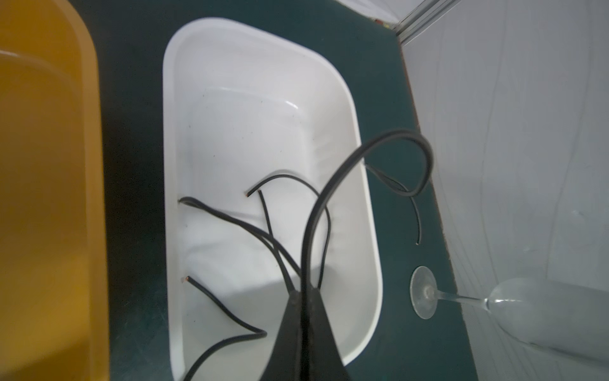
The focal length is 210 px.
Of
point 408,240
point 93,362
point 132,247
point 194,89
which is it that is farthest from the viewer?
point 408,240

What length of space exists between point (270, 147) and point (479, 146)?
387mm

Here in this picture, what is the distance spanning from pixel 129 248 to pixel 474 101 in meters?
0.53

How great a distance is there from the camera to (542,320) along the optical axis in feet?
0.69

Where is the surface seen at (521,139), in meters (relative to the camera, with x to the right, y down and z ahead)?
(0.351, -0.064, 0.337)

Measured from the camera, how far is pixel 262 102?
0.753 ft

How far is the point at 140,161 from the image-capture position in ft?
0.54

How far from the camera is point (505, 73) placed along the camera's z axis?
0.35m

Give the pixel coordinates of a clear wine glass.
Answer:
(423,294)

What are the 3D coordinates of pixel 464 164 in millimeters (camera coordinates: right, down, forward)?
(312, -32, 403)

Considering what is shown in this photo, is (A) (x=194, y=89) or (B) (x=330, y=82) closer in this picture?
(A) (x=194, y=89)

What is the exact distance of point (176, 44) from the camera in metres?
0.13

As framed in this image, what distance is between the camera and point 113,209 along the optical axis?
15.1cm

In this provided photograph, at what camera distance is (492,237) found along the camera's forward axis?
37.5cm

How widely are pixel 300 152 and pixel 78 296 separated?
20.6cm

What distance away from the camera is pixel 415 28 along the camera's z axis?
446 millimetres

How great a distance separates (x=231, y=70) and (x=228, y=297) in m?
0.18

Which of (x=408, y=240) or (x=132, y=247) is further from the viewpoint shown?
(x=408, y=240)

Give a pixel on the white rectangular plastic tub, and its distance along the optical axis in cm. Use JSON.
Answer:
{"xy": [264, 98], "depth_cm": 23.0}
